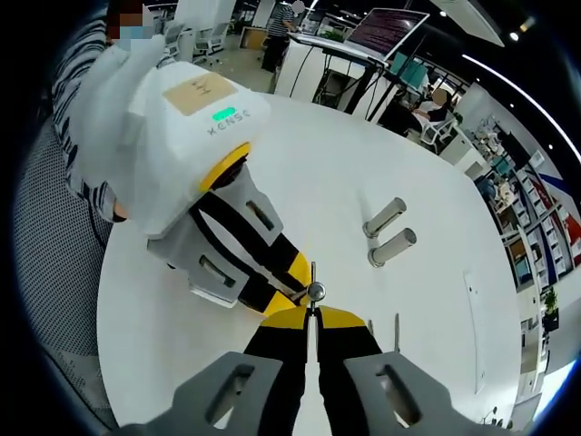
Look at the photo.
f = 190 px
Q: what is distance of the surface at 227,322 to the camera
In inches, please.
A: About 6 inches.
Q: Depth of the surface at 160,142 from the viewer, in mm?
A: About 37 millimetres.
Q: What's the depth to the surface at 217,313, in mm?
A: About 144 millimetres.
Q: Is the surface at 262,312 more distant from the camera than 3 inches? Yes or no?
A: Yes.
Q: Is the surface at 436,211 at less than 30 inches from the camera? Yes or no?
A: Yes.
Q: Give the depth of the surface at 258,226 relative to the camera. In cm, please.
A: About 13 centimetres.
